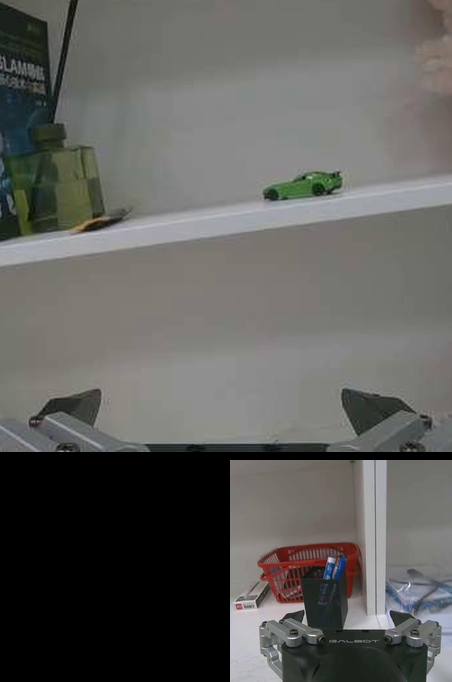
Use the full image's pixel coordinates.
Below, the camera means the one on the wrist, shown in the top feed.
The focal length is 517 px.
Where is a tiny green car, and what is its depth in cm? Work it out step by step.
Pixel: (301, 186)
Edge pixels: (262, 191), (342, 180)
Apparent size = √((342 - 262)² + (191 - 180)²) = 81 px
Real size ≈ 8.3 cm
Depth = focal length · real size / apparent size = 517 · 8.3 / 81 = 53.0 cm
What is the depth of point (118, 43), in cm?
65.9
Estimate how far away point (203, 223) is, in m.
0.460
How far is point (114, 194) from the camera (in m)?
0.697
